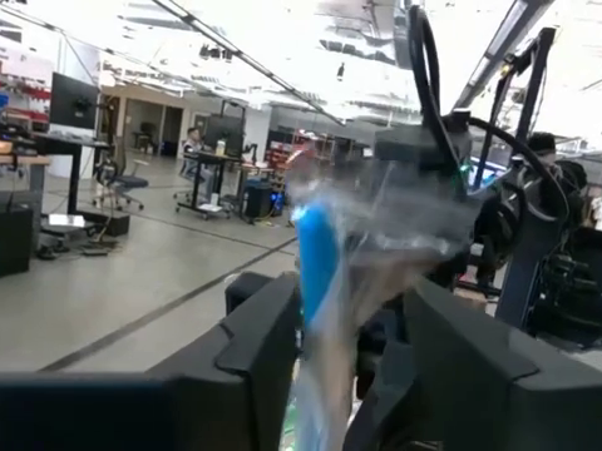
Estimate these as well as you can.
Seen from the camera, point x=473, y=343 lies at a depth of 6.8 cm.
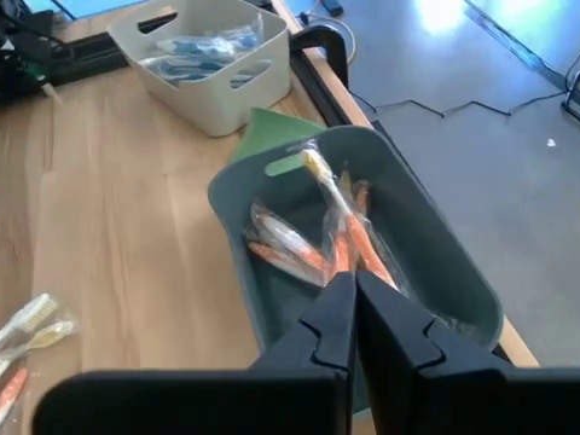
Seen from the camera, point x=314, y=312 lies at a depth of 7.7 cm.
